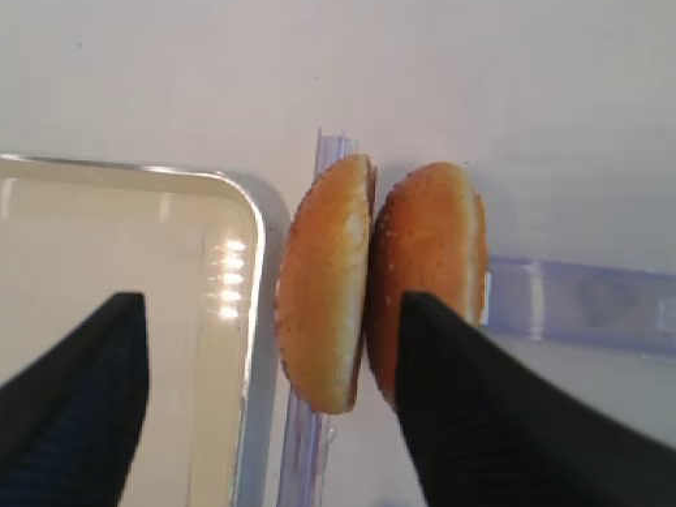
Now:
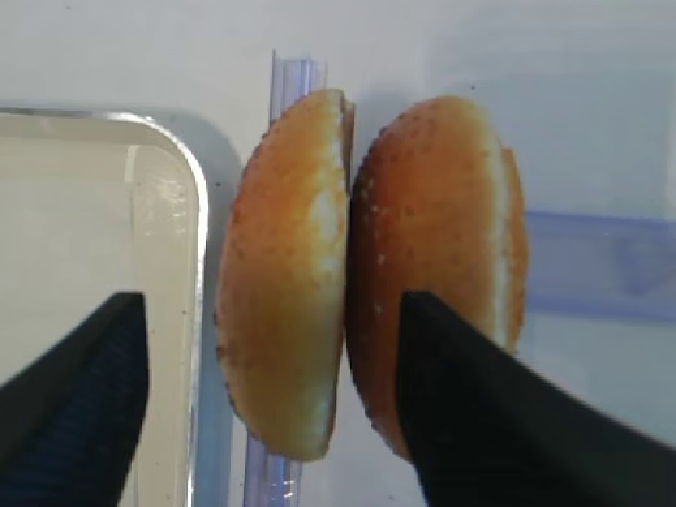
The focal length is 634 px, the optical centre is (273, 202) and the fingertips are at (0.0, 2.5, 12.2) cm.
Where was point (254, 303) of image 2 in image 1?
[306, 284]
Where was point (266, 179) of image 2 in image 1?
[316, 207]
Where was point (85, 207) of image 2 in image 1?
[166, 242]
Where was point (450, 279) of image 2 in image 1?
[436, 277]
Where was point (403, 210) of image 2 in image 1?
[406, 233]
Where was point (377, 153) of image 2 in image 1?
[391, 199]
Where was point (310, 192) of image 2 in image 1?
[345, 214]
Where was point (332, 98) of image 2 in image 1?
[361, 159]
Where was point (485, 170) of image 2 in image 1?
[461, 206]
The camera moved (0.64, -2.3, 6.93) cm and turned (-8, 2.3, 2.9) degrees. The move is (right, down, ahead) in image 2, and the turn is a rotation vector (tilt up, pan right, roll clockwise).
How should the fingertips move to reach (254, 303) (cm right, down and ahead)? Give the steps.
Same point in image 1: (306, 284)
Lens distortion: small
Without the rotation = (306, 284) rotated by (8, -2.3, -2.9) degrees = (282, 194)
Disparity in y = 194 - 303 = -109 px
Pixels from centre = 194 - 202 = -8 px
Depth = (focal length * move down - pixels from centre * move ahead) / disparity = (634 * (-2.3) - (-8) * 6.93) / (-109) = (-1458.2 - (-55.44)) / (-109) = -1402.76 / (-109) = 12.9 cm
Right of the camera = (x - centre x) * depth / focal length = (254 - 273) * 12.9 / 634 = -0.4 cm
Down from the camera = (y - centre y) * depth / focal length = (303 - 202) * 12.9 / 634 = 2.1 cm
From the fingertips = (right, down, depth) - fingertips = (-0.4, 2.1, 12.9) - (0.0, 2.5, 12.2) = (-0.4, -0.4, 0.7) cm
Between the fingers? maybe
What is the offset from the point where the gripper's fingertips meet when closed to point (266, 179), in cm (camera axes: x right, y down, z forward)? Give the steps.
Same point in image 1: (316, 207)
Lens distortion: small
Without the rotation = (316, 207) rotated by (8, -2.3, -2.9) degrees = (289, 117)
Disparity in y = 117 - 179 = -62 px
Pixels from centre = 117 - 202 = -85 px
Depth = (focal length * move down - pixels from centre * move ahead) / disparity = (634 * (-2.3) - (-85) * 6.93) / (-62) = (-1458.2 - (-589.05)) / (-62) = -869.15 / (-62) = 14.0 cm
Right of the camera = (x - centre x) * depth / focal length = (266 - 273) * 14.0 / 634 = -0.2 cm
Down from the camera = (y - centre y) * depth / focal length = (179 - 202) * 14.0 / 634 = -0.5 cm
From the fingertips = (right, down, depth) - fingertips = (-0.2, -0.5, 14.0) - (0.0, 2.5, 12.2) = (-0.2, -3.0, 1.8) cm
Between the fingers? no
